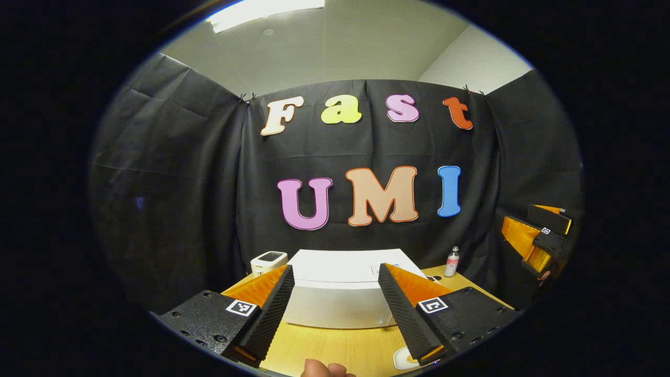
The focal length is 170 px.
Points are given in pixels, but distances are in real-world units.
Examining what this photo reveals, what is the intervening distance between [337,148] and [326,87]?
0.499 metres

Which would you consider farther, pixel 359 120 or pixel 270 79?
pixel 270 79

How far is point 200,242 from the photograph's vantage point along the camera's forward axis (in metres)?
0.578

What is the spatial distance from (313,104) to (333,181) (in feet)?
1.753

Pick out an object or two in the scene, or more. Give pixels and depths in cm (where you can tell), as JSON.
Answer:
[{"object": "pinkish label", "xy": [451, 262], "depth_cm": 56.2}, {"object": "wooden table", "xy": [335, 348]}, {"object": "dark screen", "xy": [268, 257], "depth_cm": 65.8}, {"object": "white microwave oven", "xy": [339, 292], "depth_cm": 32.8}]

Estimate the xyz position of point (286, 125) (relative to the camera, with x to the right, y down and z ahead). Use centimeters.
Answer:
(-28.1, -43.0, 84.1)

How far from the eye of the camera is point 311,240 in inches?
31.43

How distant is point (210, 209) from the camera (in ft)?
2.230

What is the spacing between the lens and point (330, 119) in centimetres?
81.9

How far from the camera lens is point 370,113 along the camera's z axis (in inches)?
31.22

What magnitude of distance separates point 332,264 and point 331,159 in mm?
551

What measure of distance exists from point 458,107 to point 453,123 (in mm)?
175

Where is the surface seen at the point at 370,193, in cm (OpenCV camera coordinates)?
(15.7, 0.3, 75.8)

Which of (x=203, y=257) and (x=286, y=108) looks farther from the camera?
(x=286, y=108)

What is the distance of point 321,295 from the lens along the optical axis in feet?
1.092

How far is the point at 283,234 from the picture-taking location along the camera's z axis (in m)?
0.818

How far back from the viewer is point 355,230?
77.1 cm

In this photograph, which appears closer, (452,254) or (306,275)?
(306,275)
